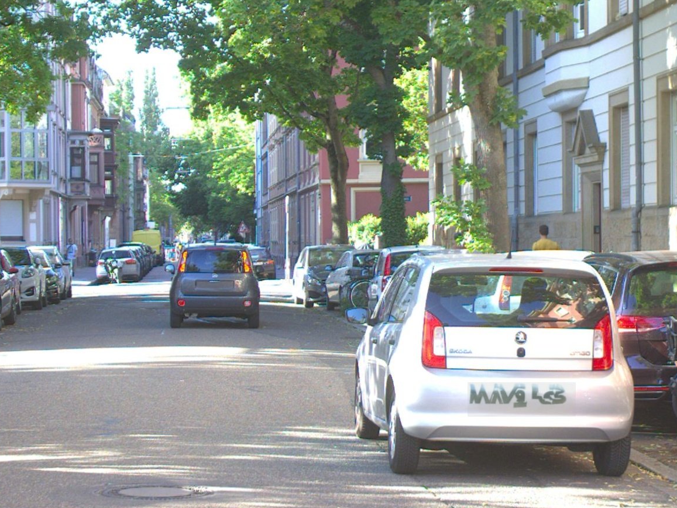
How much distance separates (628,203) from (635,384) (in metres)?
21.3

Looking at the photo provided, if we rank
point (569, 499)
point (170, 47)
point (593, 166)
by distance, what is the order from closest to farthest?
point (569, 499), point (593, 166), point (170, 47)

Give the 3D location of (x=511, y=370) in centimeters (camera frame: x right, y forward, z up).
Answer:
(113, 1312, -76)

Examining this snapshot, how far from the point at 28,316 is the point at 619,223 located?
38.7 ft

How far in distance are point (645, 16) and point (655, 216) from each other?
13.6 feet

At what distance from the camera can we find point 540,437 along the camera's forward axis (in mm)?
13036

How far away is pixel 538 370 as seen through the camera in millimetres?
13097

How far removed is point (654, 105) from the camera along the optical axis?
31.7 metres

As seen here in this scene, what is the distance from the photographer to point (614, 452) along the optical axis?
13585 millimetres

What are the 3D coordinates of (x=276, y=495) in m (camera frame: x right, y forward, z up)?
(-0.38, 12.35, -1.48)

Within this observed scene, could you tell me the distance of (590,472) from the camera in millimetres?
13812

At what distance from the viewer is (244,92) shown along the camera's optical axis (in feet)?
182

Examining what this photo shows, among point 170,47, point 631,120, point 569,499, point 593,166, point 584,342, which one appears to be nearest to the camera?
point 569,499

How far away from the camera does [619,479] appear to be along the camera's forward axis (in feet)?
44.1

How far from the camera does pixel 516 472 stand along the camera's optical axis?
1374 centimetres

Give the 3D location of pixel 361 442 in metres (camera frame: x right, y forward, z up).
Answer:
(0.18, 15.60, -1.46)

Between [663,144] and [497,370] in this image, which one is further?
[663,144]

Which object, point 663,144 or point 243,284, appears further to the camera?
point 243,284

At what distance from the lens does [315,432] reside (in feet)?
53.4

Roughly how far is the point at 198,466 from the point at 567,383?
2600mm

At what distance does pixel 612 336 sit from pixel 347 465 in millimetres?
2084

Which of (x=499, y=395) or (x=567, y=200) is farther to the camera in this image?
(x=567, y=200)

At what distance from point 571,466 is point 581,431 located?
1.14 metres
